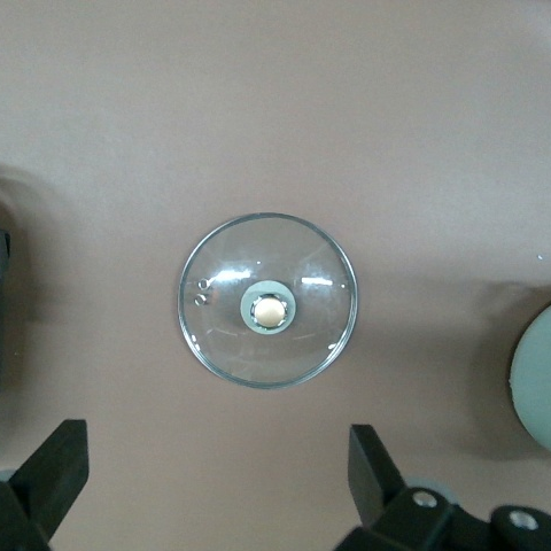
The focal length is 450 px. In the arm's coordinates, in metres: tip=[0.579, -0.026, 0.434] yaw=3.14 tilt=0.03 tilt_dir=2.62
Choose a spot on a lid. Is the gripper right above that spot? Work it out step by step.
Lid: at (268, 301)
Going straight down, the gripper lands at: (230, 293)
Error right in the picture ≈ 0.046 m
Error up in the picture ≈ -0.003 m
Picture right, in the arm's axes = (cos(yaw), sin(yaw)) = (cos(3.14), sin(3.14)) = (-1.000, 0.002)
Picture up, in the arm's axes = (-sin(yaw), cos(yaw)) = (-0.002, -1.000)
Move = error right × picture right + error up × picture up = 0.046 × (-1.000, 0.002) + (-0.003) × (-0.002, -1.000) = (-0.046, 0.003) m
Target = tip + move = (0.579, -0.026) + (-0.046, 0.003) = (0.533, -0.023) m
Distance to move = √((-0.046)² + 0.003²) = 0.046 m
Lined up (within 0.02 m)? 0.046 ≥ 0.02, so no
